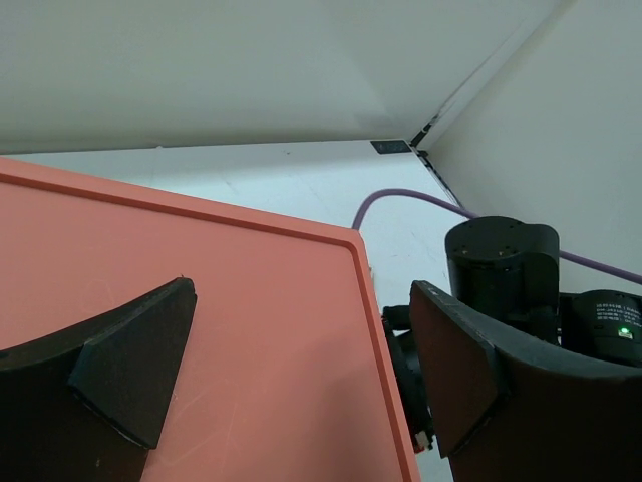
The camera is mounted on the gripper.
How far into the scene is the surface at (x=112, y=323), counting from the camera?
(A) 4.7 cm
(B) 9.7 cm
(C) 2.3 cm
B
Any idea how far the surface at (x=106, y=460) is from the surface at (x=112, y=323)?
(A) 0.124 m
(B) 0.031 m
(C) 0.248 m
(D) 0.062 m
B
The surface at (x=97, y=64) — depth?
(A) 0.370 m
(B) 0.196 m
A
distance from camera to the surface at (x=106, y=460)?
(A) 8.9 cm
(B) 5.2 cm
A
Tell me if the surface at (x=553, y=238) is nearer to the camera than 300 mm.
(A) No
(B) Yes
B
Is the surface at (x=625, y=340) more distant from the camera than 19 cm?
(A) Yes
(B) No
A
